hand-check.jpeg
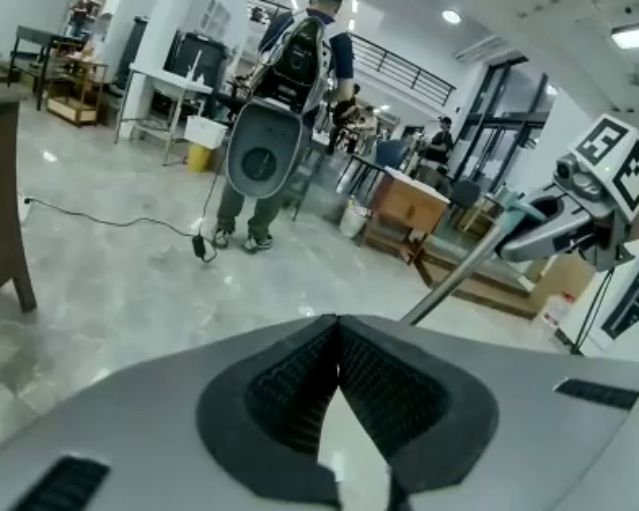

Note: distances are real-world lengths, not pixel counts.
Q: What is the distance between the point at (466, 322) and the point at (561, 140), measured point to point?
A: around 3.52 m
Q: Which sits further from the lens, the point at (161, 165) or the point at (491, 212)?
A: the point at (491, 212)
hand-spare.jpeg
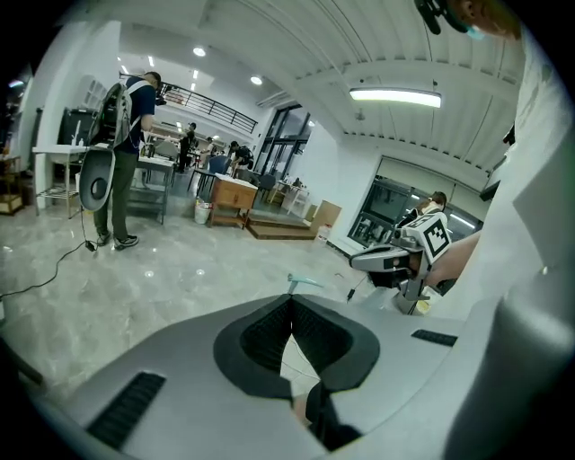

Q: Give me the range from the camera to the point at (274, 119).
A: around 5.54 m
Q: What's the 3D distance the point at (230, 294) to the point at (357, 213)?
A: around 3.11 m
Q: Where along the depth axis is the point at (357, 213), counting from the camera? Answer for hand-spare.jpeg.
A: around 3.10 m
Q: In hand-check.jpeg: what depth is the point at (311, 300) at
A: around 1.47 m
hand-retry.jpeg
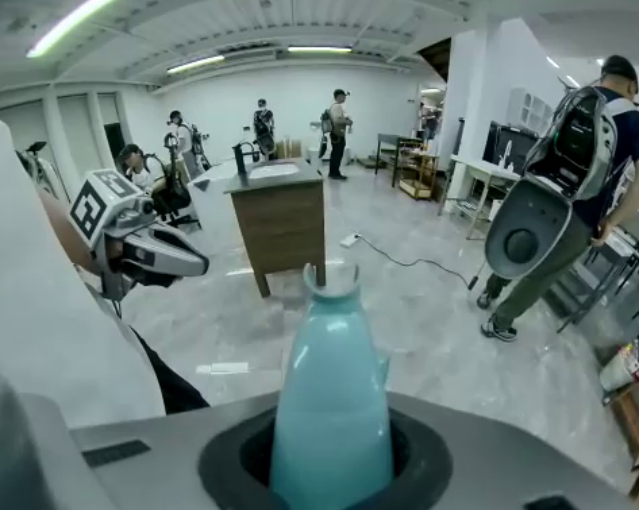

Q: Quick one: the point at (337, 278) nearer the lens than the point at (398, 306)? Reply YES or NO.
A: NO
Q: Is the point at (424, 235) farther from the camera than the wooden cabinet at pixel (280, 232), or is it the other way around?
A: the point at (424, 235)
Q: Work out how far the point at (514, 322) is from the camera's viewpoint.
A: around 1.05 m
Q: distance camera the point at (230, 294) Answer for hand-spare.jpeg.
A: around 1.03 m
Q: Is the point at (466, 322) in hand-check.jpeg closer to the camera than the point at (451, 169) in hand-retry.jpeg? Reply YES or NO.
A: YES
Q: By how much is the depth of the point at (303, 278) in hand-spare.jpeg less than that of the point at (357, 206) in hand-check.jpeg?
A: 1.91 m
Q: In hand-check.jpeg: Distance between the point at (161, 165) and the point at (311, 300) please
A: around 1.83 m
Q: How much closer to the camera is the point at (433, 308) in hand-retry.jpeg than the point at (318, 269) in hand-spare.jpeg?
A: 0.81 m
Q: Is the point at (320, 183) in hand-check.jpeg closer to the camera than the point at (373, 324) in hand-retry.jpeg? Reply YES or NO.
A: NO
